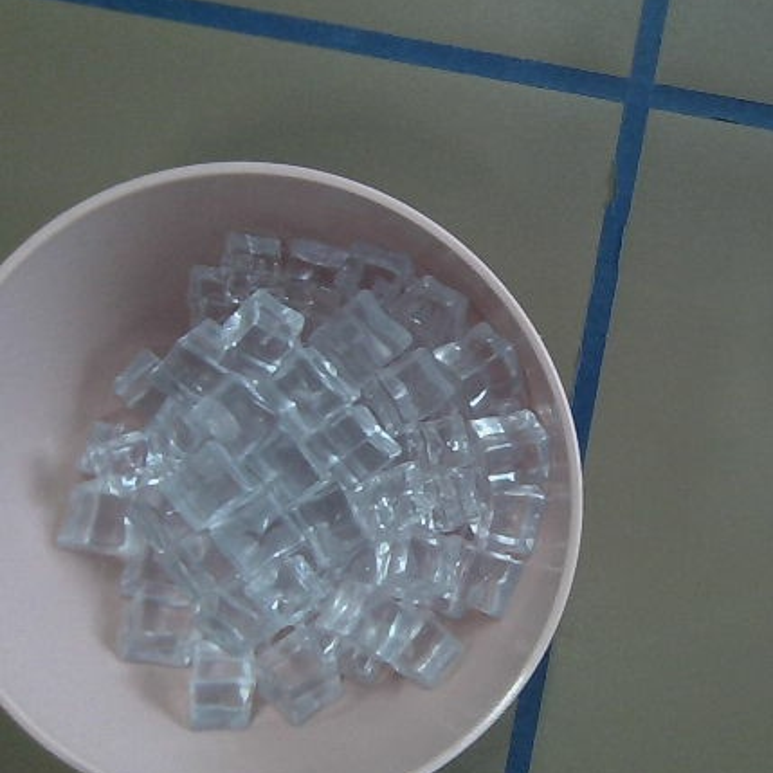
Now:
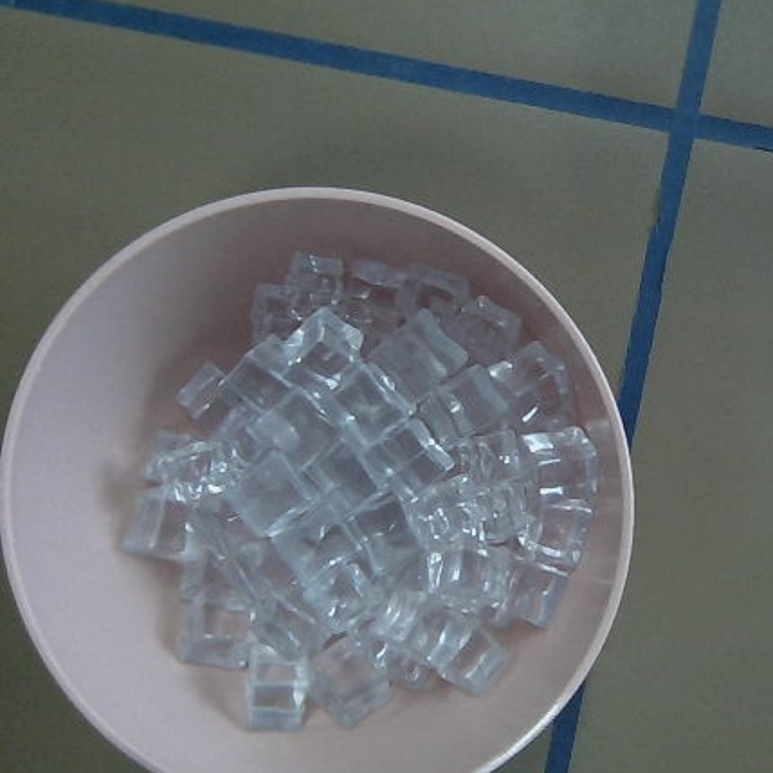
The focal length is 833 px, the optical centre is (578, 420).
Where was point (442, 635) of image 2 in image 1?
[392, 627]
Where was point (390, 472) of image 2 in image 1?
[334, 460]
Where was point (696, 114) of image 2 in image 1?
[651, 83]
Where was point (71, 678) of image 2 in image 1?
[0, 681]
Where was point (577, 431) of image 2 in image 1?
[529, 414]
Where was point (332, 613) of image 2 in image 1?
[275, 607]
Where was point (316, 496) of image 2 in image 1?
[257, 486]
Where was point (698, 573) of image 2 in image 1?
[659, 558]
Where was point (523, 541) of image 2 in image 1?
[475, 529]
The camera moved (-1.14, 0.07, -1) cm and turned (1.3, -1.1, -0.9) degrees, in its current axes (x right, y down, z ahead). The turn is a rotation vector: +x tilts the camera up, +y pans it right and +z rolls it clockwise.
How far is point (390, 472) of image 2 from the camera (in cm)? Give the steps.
Same point in image 1: (334, 460)
Lens distortion: small
Corrected for the turn = (334, 460) rotated by (-1.3, 1.1, 0.9) degrees = (350, 475)
Parallax in x = 350 − 390 = -40 px
Pixels from centre = 350 − 578 = -228 px
Depth = (focal length × move right − pixels from centre × move ahead) ÷ parallax = (833 × (-1.14) − (-228) × (-1)) ÷ (-40) = (-949.62 − 228) ÷ (-40) = -1177.62 ÷ (-40) = 29.4 cm
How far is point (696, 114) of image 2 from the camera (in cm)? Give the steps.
Same point in image 1: (651, 83)
Lens distortion: small
Corrected for the turn = (651, 83) rotated by (-1.3, 1.1, 0.9) degrees = (672, 105)
Parallax in x = 672 − 696 = -24 px
Pixels from centre = 672 − 578 = 94 px
Depth = (focal length × move right − pixels from centre × move ahead) ÷ parallax = (833 × (-1.14) − 94 × (-1)) ÷ (-24) = (-949.62 − (-94)) ÷ (-24) = -855.62 ÷ (-24) = 35.7 cm
